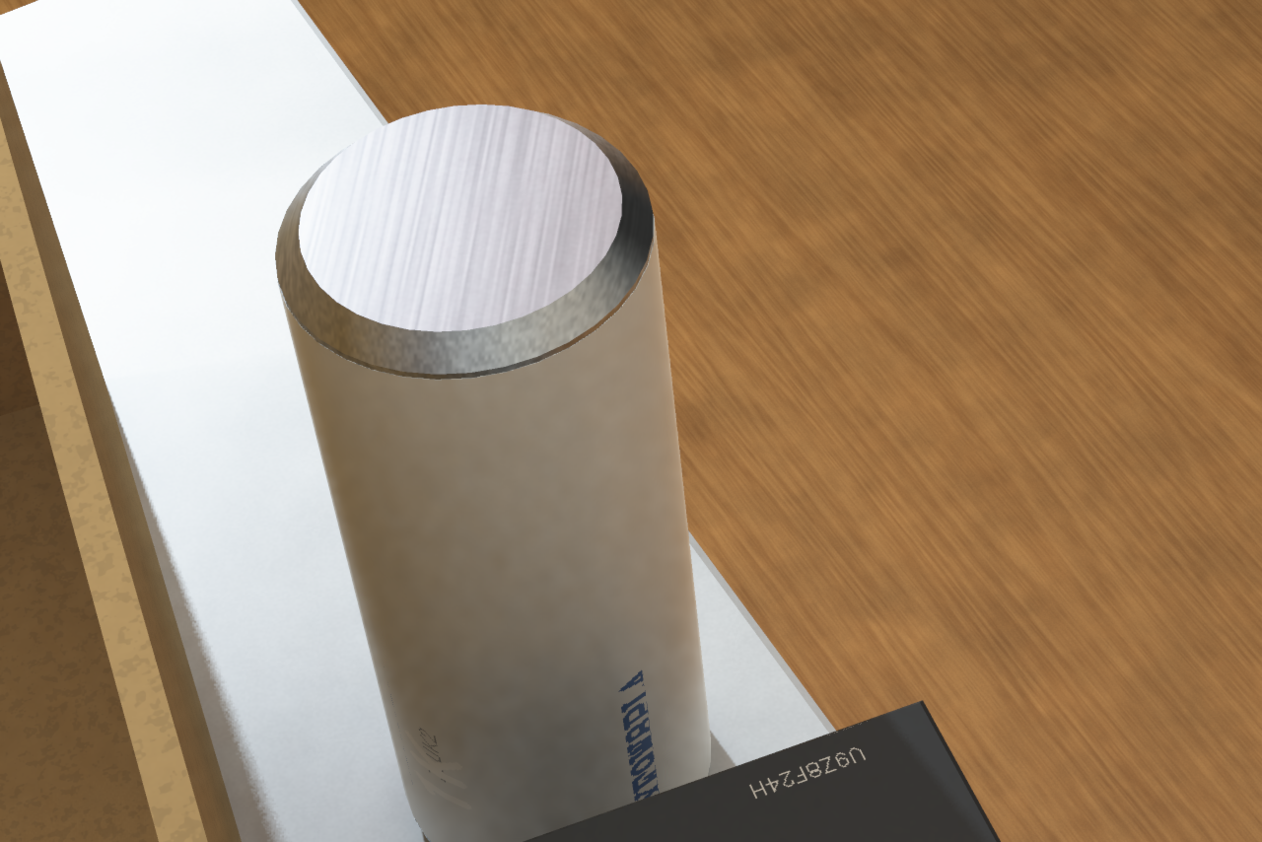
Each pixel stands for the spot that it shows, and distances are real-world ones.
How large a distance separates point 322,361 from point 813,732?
0.468 feet

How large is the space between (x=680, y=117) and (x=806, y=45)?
104 mm

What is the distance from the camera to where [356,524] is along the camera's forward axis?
416mm

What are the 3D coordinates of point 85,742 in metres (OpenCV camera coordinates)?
(-0.096, 0.057, 0.501)

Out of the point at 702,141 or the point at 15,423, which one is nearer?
the point at 15,423

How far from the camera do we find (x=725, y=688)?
50.1cm

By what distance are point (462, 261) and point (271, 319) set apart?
0.192 metres

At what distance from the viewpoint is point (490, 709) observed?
1.426ft

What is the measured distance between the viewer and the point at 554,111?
6.055ft

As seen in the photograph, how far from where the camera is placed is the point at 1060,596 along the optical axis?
1547 mm

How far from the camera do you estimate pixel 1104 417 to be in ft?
5.350

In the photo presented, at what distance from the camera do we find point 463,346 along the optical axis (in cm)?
37.8

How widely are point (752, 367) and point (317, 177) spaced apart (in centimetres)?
128.5

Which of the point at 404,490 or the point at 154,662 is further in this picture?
the point at 404,490

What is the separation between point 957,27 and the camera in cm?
186.8

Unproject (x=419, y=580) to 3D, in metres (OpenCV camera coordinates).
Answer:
(-0.031, 0.023, 0.415)

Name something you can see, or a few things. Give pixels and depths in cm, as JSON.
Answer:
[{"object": "can", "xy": [503, 463], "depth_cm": 39.2}]

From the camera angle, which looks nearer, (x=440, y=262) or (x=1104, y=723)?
(x=440, y=262)
